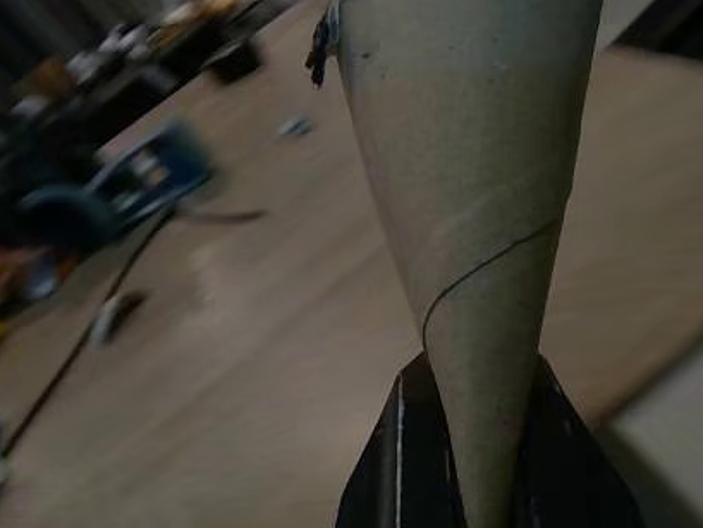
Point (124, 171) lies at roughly 26.3 inches from the camera.
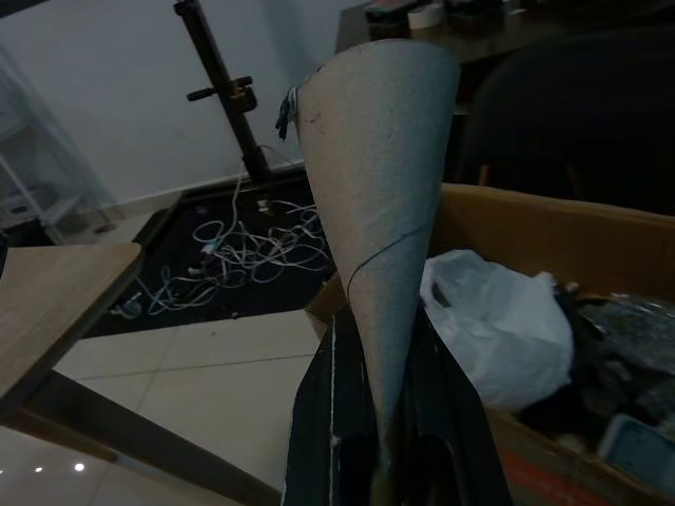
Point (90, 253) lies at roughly 19.6 inches from the camera.
